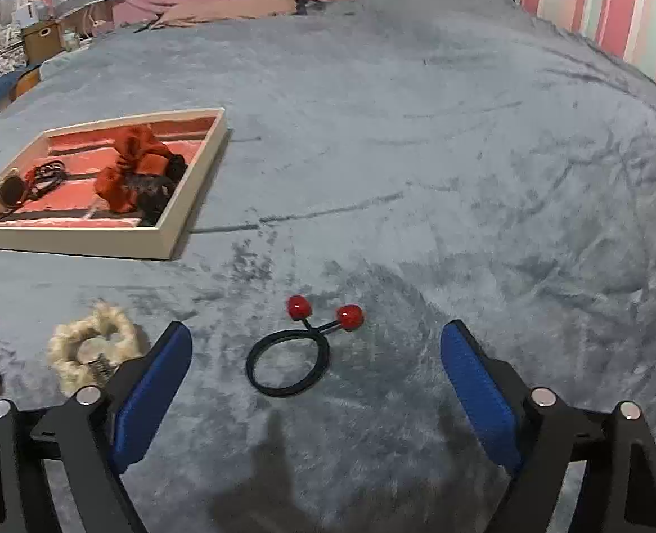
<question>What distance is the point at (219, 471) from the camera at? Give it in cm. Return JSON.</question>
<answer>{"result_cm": 16.2}</answer>
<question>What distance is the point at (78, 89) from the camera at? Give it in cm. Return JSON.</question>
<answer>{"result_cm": 61.1}</answer>
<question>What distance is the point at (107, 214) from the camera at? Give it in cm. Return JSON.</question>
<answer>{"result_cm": 30.2}</answer>
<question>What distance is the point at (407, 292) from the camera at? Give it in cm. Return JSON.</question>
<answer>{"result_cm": 24.6}</answer>
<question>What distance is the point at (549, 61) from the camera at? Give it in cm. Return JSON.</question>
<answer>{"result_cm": 38.6}</answer>
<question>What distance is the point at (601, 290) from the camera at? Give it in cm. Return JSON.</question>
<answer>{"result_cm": 21.1}</answer>
